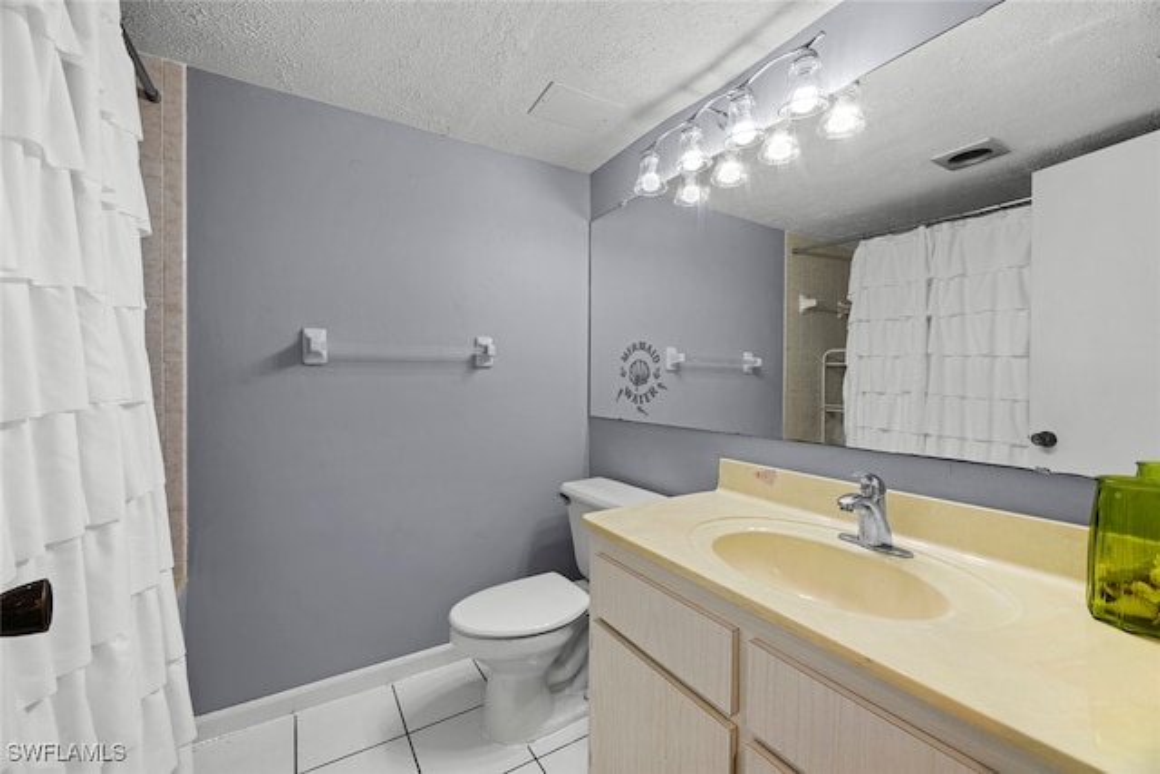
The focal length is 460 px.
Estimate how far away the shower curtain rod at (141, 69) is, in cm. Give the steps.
Opposite edges: (119, 26), (159, 103)
Real size: about 22.9 cm
Apparent size = sqrt((159 - 119)^2 + (103 - 26)^2) = 87 px
Depth = focal length * real size / apparent size = 460 * 22.9 / 87 = 121.1 cm
